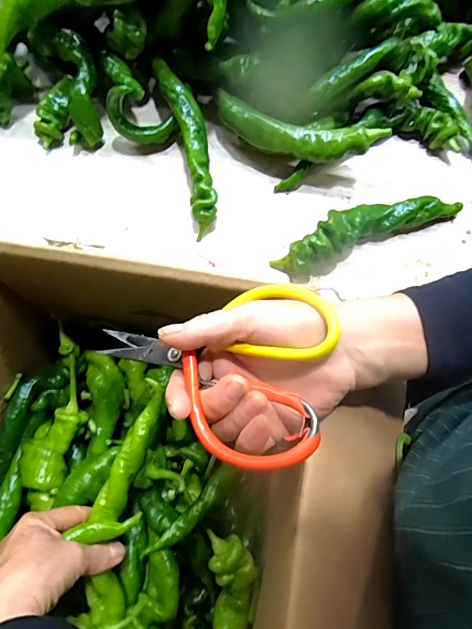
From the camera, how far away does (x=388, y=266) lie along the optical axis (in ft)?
1.529

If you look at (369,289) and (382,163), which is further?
(382,163)

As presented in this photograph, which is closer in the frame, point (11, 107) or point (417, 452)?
point (417, 452)

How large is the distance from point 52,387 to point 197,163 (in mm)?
301

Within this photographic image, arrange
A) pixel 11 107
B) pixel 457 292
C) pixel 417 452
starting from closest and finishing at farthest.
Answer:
pixel 457 292
pixel 417 452
pixel 11 107

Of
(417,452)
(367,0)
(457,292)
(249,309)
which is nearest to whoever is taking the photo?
(249,309)

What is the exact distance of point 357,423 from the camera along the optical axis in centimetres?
30.5

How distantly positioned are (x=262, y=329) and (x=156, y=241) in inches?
10.47

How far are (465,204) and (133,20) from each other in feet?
1.434

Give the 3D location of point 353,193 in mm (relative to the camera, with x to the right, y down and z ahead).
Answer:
(143, -147, 493)

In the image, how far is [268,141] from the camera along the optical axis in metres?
0.460

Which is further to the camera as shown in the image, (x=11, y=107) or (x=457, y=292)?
(x=11, y=107)

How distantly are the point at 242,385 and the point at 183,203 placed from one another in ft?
1.045

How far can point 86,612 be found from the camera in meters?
0.343

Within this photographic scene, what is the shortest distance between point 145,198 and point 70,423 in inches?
10.65

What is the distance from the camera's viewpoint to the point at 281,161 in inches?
19.80

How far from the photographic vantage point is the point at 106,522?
34.8cm

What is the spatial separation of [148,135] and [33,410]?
0.344 m

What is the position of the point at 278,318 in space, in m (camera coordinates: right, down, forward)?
(0.026, 0.002, 0.247)

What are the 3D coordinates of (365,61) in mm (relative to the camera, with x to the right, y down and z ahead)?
(141, -276, 443)

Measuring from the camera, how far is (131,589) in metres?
0.391

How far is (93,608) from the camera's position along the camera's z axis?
347 mm

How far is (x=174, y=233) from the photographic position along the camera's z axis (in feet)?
1.563
